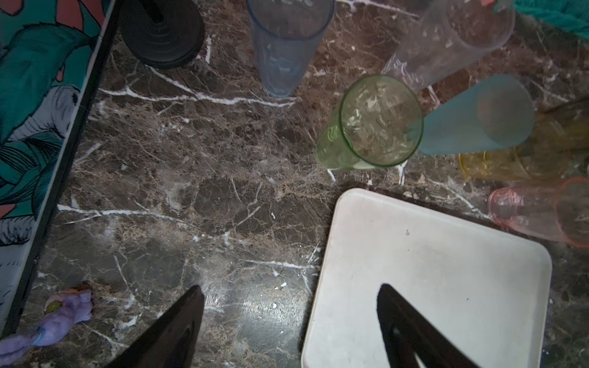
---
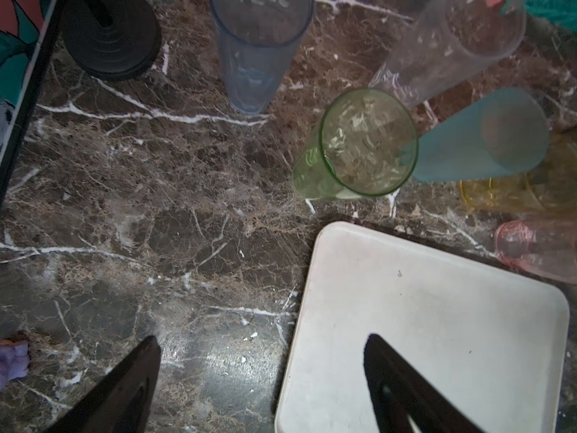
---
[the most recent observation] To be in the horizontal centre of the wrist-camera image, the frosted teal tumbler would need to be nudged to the left.
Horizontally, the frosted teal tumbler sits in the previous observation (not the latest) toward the right.
